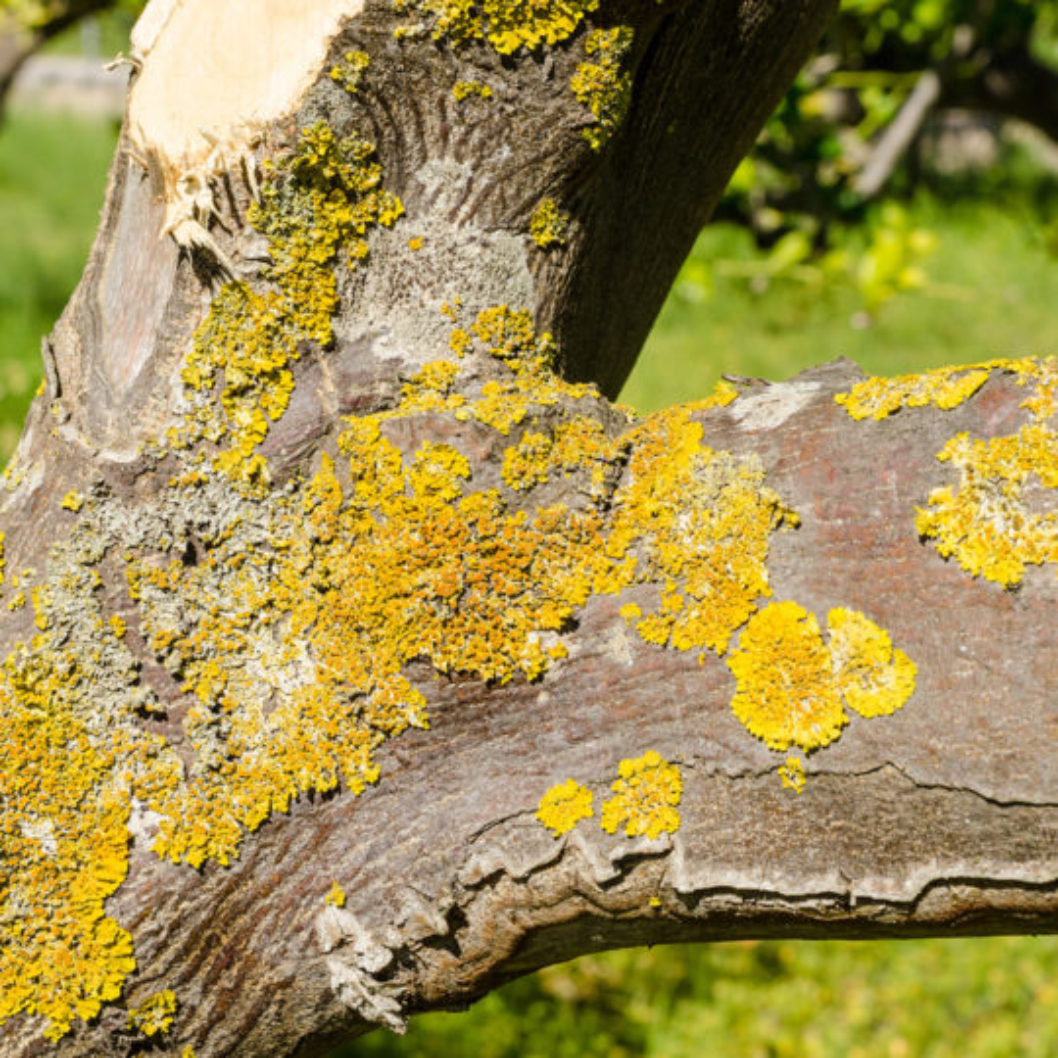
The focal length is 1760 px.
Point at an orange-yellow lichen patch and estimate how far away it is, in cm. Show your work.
Location: (296, 294)
Edges: (214, 463), (355, 138)
Apparent size = sqrt((355 - 214)**2 + (463 - 138)**2) = 354 px
True size ~ 6.7 cm
Distance = focal length * true size / apparent size = 1760 * 6.7 / 354 = 33.3 cm
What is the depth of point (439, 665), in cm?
31.6
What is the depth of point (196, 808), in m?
0.318
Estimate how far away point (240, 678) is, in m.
0.322
